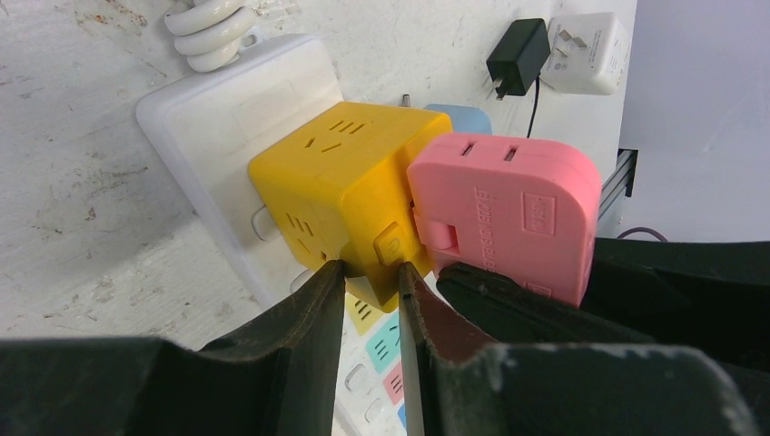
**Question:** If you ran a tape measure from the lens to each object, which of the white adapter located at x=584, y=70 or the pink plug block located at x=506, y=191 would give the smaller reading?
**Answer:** the pink plug block

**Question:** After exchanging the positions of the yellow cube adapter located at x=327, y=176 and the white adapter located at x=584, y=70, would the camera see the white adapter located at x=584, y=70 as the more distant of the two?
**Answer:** no

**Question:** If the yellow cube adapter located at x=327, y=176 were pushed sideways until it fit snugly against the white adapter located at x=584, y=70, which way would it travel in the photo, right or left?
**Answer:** right

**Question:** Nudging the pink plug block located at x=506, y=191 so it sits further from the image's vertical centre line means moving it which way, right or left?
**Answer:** right

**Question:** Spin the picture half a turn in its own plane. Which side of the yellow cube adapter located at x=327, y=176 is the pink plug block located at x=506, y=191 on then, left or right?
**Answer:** left

